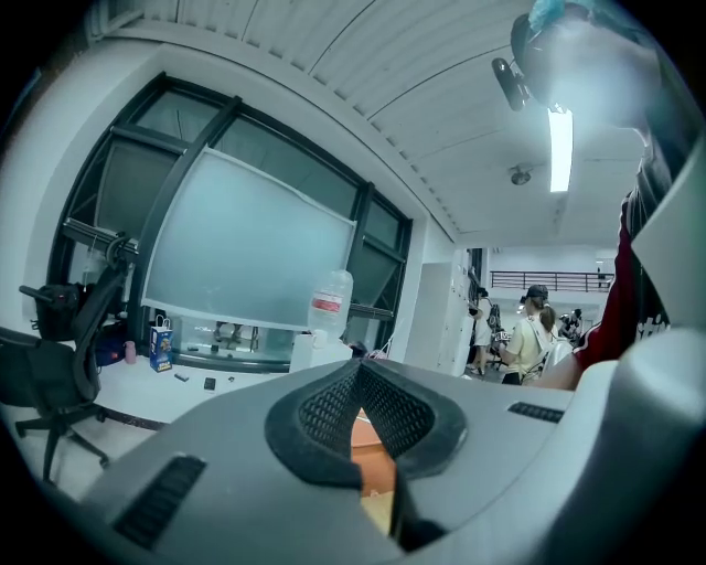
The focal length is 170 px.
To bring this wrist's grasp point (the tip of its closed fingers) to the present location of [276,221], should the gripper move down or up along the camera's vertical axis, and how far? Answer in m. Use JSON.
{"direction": "up", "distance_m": 0.562}

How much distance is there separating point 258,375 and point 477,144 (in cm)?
295.9

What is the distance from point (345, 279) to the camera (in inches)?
42.33

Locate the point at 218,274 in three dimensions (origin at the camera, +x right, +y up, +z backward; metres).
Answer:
(-1.020, 0.047, -1.048)

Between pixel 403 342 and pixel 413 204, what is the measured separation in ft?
6.13

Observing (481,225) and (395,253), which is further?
(481,225)

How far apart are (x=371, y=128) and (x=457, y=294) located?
2153 millimetres

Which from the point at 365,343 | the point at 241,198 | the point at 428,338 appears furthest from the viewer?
the point at 365,343

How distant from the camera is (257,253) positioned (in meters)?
1.23

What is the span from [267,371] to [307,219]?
4.680 feet

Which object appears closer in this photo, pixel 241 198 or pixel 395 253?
pixel 241 198

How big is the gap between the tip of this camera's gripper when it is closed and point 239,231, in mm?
1434

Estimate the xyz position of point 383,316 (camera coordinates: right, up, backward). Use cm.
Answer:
(36.2, -46.5, -213.9)

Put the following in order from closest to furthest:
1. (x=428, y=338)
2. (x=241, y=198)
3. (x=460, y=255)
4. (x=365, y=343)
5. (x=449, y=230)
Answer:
(x=241, y=198) < (x=428, y=338) < (x=365, y=343) < (x=449, y=230) < (x=460, y=255)

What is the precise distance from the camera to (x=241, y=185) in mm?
1087

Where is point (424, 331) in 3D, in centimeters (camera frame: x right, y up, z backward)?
(83.3, -62.1, -190.4)

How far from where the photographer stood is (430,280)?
2.01 metres

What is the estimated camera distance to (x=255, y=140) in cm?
114.1

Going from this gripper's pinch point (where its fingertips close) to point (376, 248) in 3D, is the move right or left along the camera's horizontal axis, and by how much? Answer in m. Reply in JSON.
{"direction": "right", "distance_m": 0.252}

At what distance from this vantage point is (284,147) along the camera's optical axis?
1.32 meters

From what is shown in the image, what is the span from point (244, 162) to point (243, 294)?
42.78 inches

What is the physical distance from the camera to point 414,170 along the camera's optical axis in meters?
1.85

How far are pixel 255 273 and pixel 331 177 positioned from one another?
4.323 feet

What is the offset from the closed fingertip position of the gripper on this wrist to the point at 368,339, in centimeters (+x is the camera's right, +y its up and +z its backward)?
(19.4, -82.9, -231.5)

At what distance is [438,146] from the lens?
54.86 inches

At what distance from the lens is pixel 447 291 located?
1.82 meters

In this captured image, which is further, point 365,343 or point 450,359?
point 365,343
